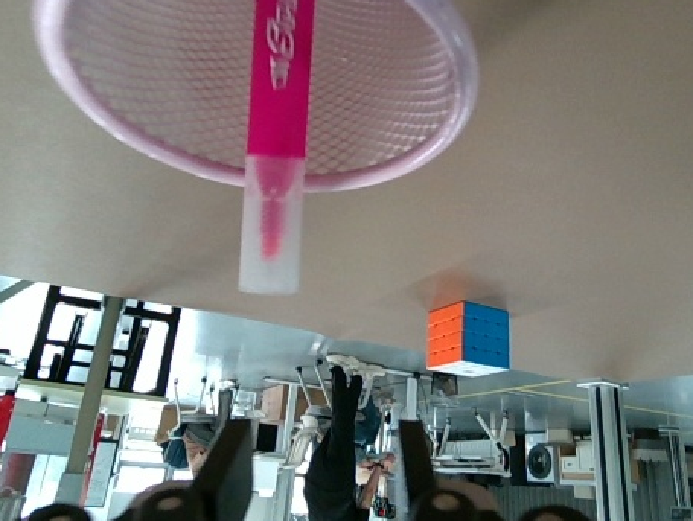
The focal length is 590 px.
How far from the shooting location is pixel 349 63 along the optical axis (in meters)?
0.166

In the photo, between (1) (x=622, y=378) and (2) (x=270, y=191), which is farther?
(1) (x=622, y=378)

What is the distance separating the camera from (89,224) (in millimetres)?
448

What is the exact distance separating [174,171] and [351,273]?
0.203 m

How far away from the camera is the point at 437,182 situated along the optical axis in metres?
0.350

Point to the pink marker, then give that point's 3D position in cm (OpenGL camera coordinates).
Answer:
(276, 41), at (-1.5, 4.7, -12.5)

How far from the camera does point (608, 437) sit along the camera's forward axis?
94.5cm

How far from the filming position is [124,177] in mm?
370

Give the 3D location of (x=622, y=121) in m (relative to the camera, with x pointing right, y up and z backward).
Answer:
(0.134, 0.068, -0.279)

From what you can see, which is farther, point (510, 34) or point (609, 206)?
point (609, 206)

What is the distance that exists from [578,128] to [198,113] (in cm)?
20.6

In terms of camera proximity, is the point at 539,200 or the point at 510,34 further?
the point at 539,200

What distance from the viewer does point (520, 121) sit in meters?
0.287

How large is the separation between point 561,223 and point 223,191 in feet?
0.736

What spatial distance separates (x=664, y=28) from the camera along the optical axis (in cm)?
22.1

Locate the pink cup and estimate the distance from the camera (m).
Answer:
[453,41], 0.101 m

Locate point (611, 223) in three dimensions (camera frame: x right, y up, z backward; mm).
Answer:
(176, 25, -386)

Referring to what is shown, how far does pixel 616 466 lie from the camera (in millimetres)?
927

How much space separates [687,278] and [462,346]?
200mm
